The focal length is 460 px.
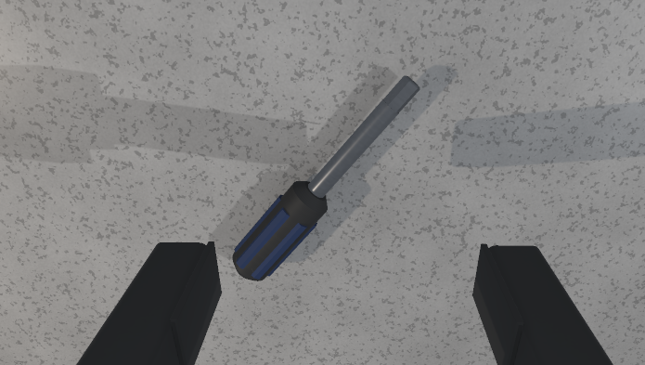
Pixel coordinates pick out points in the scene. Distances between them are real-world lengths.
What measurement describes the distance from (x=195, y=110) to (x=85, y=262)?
81 mm

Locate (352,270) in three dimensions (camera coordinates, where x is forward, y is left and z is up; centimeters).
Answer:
(18.1, -1.2, -3.5)

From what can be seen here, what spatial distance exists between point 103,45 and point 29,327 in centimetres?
13.1

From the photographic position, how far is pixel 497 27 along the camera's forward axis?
138 mm

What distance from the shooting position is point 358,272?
0.595 ft

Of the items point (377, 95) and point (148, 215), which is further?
point (148, 215)

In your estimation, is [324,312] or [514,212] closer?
[514,212]

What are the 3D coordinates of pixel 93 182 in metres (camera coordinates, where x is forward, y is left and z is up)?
(0.169, 0.082, 0.000)

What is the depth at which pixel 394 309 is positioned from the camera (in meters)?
0.189

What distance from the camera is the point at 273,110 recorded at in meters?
0.153

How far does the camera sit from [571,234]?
0.169m

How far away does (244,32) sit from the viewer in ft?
0.468

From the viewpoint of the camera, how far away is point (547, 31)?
13.7 cm

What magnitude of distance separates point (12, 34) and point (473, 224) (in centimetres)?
16.6

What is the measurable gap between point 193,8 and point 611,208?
0.526 feet

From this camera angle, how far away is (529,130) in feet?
0.497
